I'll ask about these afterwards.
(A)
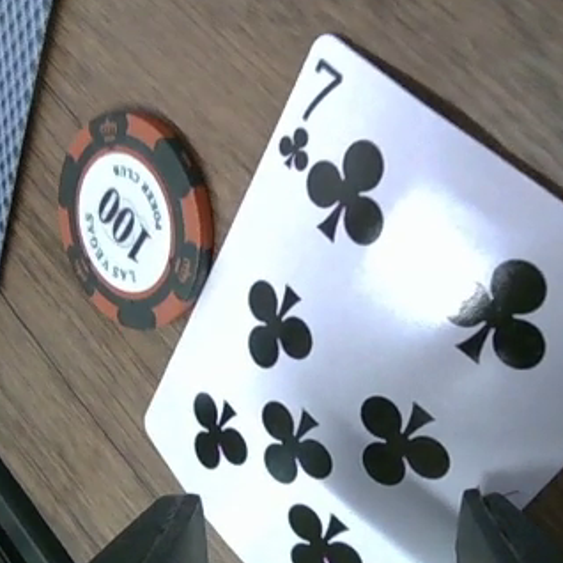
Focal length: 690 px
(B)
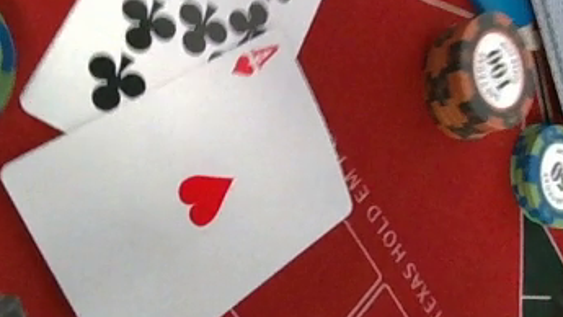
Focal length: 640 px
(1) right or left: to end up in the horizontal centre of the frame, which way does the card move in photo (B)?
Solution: Right
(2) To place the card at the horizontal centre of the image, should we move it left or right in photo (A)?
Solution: Left
